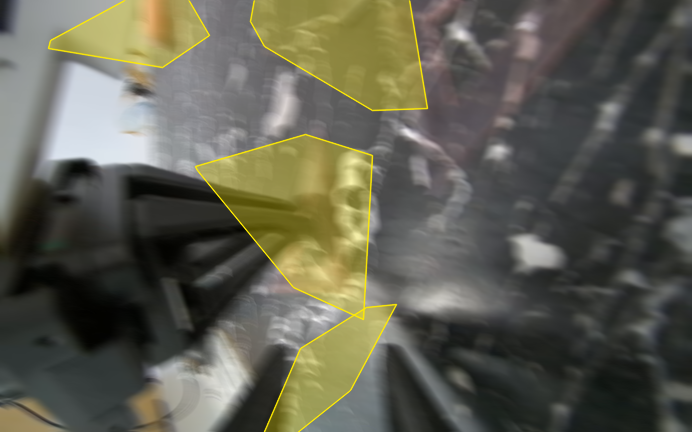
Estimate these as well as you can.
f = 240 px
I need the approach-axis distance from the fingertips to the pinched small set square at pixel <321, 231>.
0.058 metres
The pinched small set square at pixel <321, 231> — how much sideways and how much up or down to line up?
Left: 0.009 metres, then up: 0.020 metres
